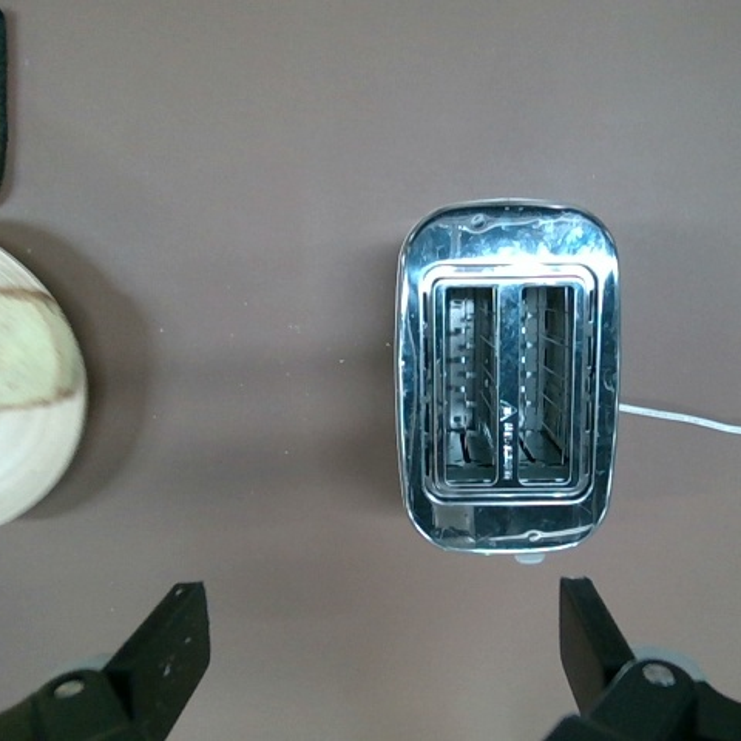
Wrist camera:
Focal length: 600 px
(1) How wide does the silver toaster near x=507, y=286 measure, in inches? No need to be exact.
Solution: 6 inches
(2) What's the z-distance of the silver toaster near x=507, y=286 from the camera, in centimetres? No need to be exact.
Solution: 40 centimetres
